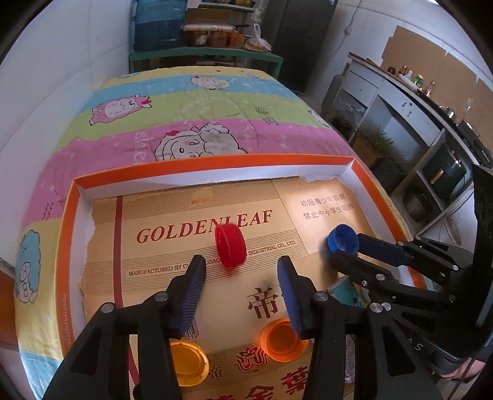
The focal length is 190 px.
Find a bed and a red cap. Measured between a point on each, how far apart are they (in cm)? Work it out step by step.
Bed: pixel (200, 101), depth ~ 27.7 cm
Red cap: pixel (230, 245), depth ~ 11.5 cm
Difference in the image plane ~ 21.4 cm
Depth difference = 27.7 - 11.5 = 16.2 cm
Total distance = sqrt(difference in the image plane**2 + depth difference**2) = sqrt(21.4**2 + 16.2**2) = 26.8 cm
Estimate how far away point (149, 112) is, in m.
0.237
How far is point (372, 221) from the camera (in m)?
0.186
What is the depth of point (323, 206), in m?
0.185
